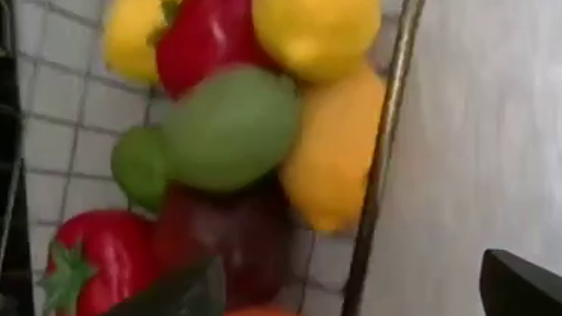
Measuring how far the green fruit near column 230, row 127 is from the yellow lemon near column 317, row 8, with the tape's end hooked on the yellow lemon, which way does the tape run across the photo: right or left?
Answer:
left
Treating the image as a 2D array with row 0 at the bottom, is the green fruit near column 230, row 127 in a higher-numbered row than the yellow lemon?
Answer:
no
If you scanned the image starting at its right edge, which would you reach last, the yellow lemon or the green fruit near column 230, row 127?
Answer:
the green fruit
